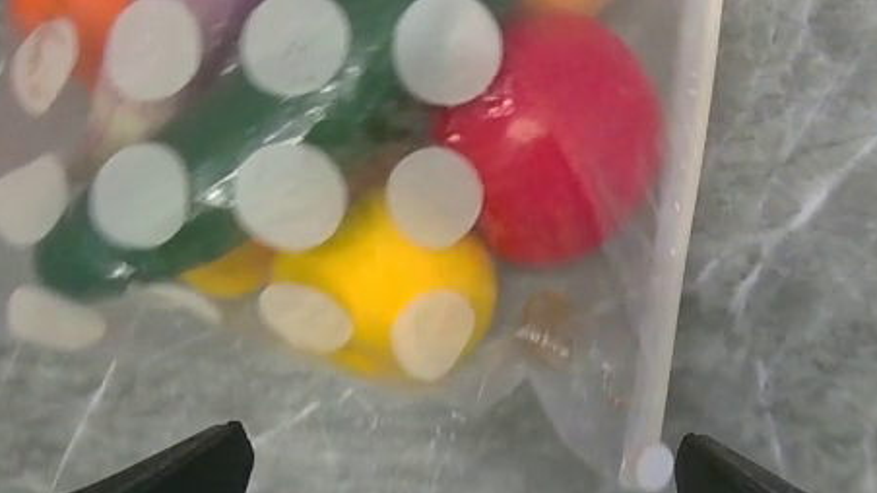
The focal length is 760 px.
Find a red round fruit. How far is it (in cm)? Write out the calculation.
Pixel: (561, 140)
Opposite edges: (506, 30), (605, 241)
Span in pixels = √((605 − 506)² + (241 − 30)²) = 233 px
Actual span ≈ 7.0 cm
Depth = focal length × actual span ÷ span in pixels = 760 × 7.0 ÷ 233 = 22.8 cm
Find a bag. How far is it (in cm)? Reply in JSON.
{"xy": [377, 132], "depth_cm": 20.8}
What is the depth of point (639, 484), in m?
0.244
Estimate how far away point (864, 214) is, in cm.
28.8
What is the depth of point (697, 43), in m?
0.249
